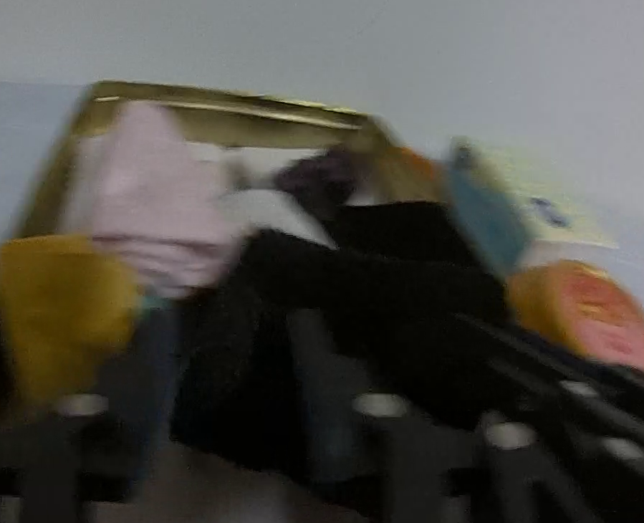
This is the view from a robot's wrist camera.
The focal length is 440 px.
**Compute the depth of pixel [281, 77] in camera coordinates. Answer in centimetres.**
approx. 33.0 cm

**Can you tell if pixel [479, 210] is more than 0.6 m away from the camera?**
nope

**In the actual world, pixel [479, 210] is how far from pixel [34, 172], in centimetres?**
approx. 27.4 cm

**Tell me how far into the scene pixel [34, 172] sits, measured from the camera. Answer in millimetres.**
approx. 201 mm

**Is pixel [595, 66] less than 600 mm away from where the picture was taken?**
yep

